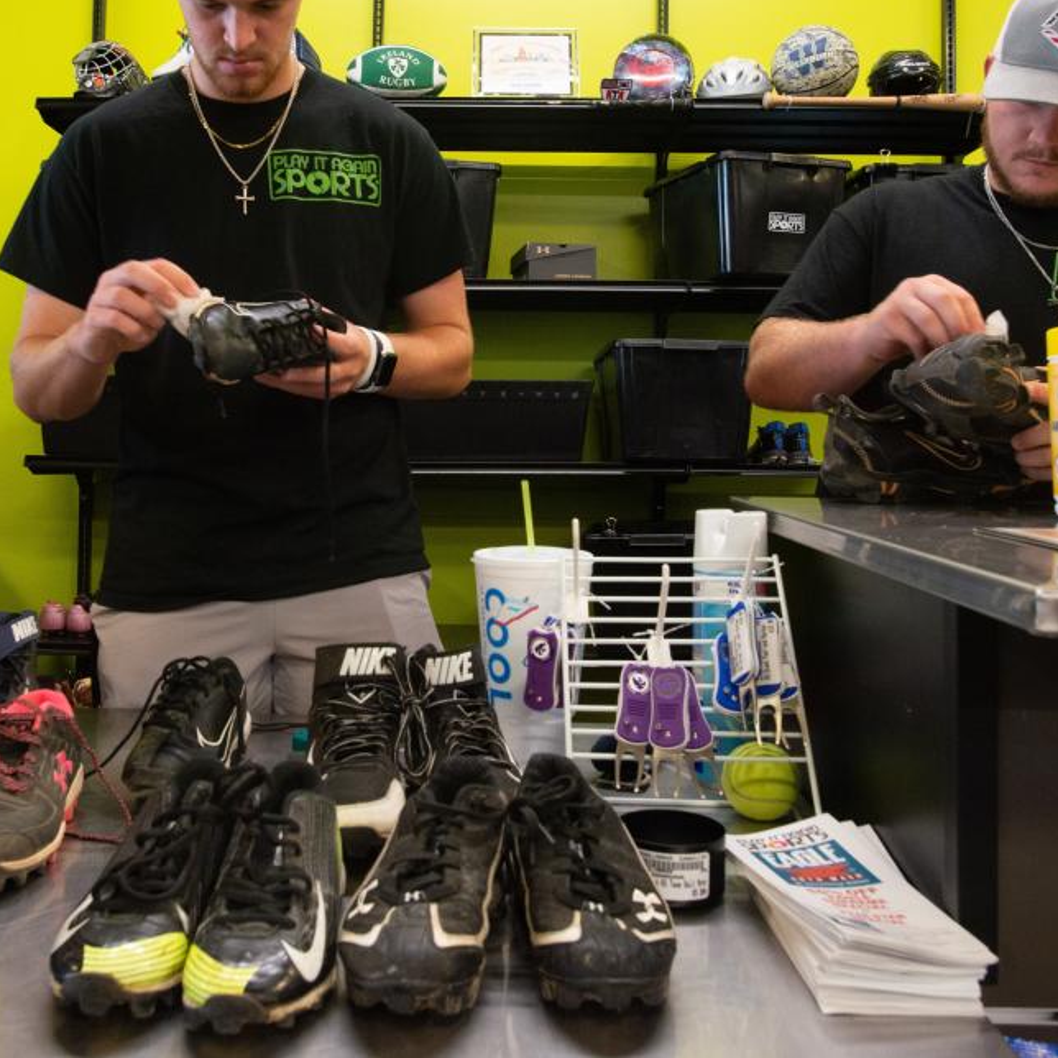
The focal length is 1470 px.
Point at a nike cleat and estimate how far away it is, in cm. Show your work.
Location: (270, 912)
Edges: (235, 1032), (308, 764)
Span in the image = sqrt((308 - 235)^2 + (1032 - 764)^2) = 278 px
Real span: about 21.3 cm
Depth = focal length * real span / span in the image = 1470 * 21.3 / 278 = 112.6 cm
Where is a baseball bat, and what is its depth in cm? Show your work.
Location: (897, 101)
Edges: (763, 99), (979, 102)
Span in the image = sqrt((979 - 763)^2 + (102 - 99)^2) = 216 px
Real span: about 55.9 cm
Depth = focal length * real span / span in the image = 1470 * 55.9 / 216 = 380.4 cm
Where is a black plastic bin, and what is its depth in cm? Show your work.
Location: (743, 214)
Edges: (656, 235), (845, 184)
Span in the image = sqrt((845 - 656)^2 + (235 - 184)^2) = 196 px
Real span: about 50.0 cm
Depth = focal length * real span / span in the image = 1470 * 50.0 / 196 = 375.0 cm
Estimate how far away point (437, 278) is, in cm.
206.8
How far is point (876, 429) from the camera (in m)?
1.947
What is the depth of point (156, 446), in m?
1.941
